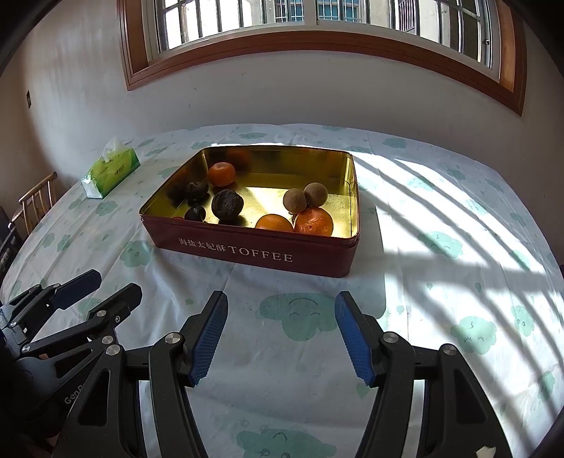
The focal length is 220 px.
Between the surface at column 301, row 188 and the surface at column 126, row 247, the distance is 26.1 centimeters.
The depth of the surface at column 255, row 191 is 30.1 centimeters.
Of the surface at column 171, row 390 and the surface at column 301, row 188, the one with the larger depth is the surface at column 301, row 188.
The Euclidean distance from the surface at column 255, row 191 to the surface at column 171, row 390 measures 27.8 centimeters.
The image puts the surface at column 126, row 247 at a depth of 23.9 centimeters.
